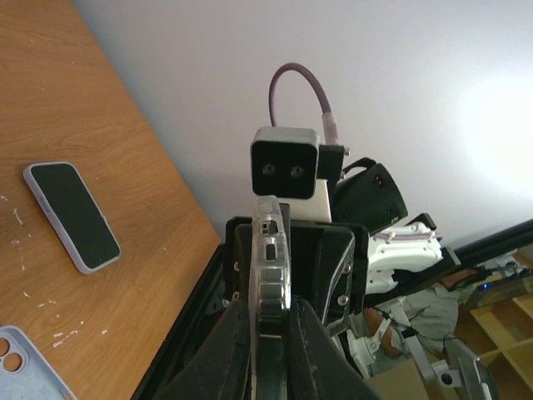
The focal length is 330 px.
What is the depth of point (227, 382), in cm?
5.5
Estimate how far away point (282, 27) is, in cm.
69.4
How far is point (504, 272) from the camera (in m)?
0.737
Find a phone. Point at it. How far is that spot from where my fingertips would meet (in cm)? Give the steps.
Where the fingertips would meet: pixel (268, 320), depth ≈ 9.5 cm
Phone: pixel (56, 183), depth ≈ 41.1 cm
Forward = object depth − fingertip depth = 41.1 − 9.5 = 31.6 cm
Right of the fingertips ≈ -26.6 cm
Down from the fingertips ≈ -5.7 cm
Straight-line distance = √(forward² + right² + down²) = √(31.6² + (-26.6)² + (-5.7)²) = 41.7 cm
